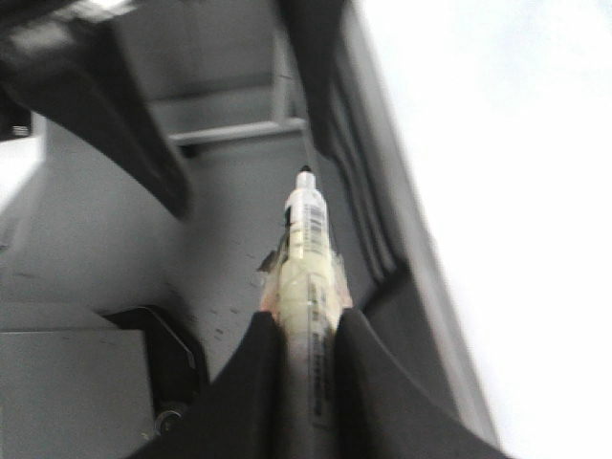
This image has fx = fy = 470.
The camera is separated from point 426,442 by 6.4 centimeters.
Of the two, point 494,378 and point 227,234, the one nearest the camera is point 494,378.
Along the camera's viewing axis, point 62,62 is 12.9 centimeters out.
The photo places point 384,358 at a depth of 8.9 centimeters.
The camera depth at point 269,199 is 124.7 centimeters.
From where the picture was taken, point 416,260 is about 31.5 centimeters away.
